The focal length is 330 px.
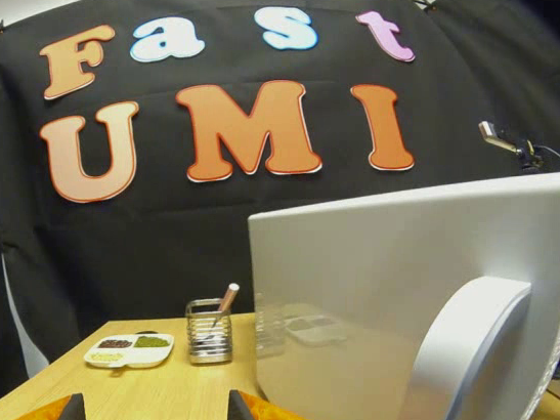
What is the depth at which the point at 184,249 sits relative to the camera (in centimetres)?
86.6

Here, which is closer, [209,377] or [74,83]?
[209,377]

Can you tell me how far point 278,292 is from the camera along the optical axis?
1.139 feet

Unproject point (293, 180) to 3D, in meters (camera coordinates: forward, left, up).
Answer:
(0.911, -0.040, 0.091)

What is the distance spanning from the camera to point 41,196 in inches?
31.20

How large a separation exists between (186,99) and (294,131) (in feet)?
1.036

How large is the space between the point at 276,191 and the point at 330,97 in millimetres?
374

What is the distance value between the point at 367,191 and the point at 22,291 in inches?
43.73

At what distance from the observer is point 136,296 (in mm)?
845

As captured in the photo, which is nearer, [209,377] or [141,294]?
[209,377]

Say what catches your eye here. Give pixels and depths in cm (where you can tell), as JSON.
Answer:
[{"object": "open microwave door", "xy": [377, 296]}, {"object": "wire holder", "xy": [210, 331]}, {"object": "divided white dish", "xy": [130, 349], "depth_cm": 50.5}]

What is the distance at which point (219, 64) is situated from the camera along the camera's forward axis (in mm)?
911

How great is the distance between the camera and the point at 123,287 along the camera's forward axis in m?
0.834

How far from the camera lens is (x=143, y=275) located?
0.845 meters

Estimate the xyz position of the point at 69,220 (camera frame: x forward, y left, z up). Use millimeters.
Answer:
(793, 594, -21)

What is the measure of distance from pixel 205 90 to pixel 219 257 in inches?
21.42

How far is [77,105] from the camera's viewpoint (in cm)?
81.5
